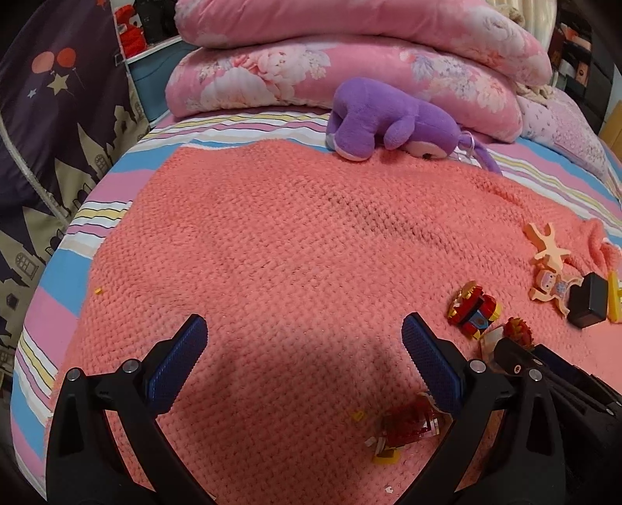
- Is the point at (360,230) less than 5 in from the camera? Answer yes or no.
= No.
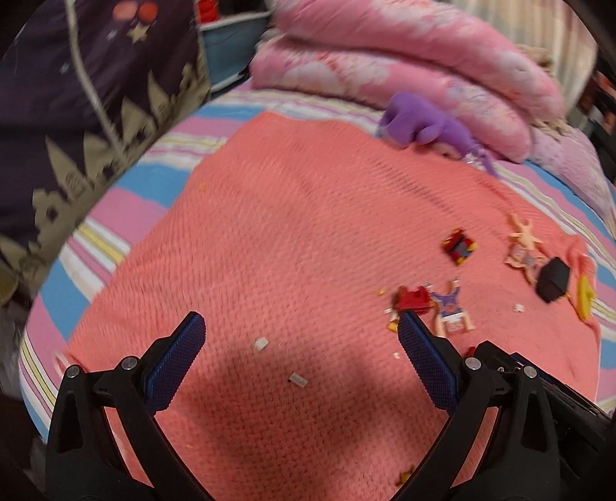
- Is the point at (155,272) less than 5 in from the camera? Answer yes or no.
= No.
